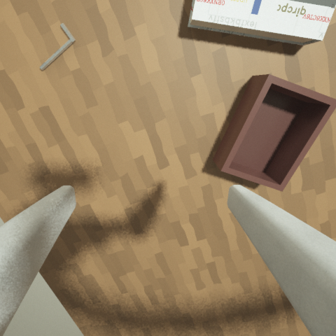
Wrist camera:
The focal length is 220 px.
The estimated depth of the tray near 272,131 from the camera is 26 cm.
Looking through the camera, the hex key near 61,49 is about 22 cm away.
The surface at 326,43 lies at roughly 23 cm from the camera.
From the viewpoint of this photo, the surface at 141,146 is 26 cm away.
